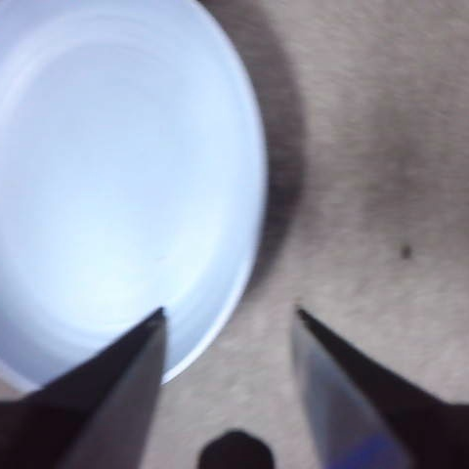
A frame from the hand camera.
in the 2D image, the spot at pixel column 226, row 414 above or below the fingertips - Below.
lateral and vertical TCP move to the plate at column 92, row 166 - Left 7.2 cm and up 2.1 cm.
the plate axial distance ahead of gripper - 12.2 cm.
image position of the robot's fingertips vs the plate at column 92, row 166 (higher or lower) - Lower.
